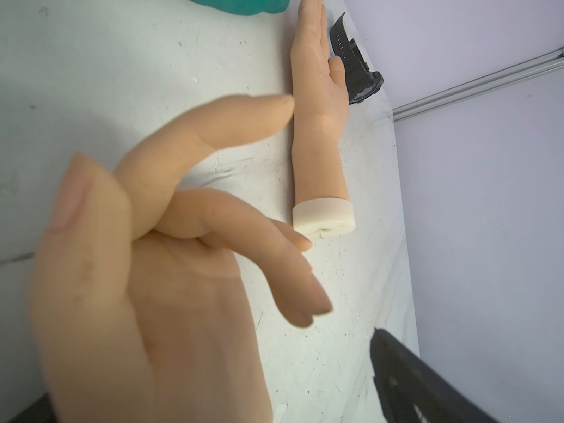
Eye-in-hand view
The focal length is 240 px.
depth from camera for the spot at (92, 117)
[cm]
8.9 centimeters
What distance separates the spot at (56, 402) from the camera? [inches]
1.9 inches
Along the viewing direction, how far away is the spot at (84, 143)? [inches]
3.4 inches
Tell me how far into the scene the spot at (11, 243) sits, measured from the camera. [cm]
6.7 centimeters
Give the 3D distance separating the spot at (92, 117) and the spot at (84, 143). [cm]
1.2 centimeters
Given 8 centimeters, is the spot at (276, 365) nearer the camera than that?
no
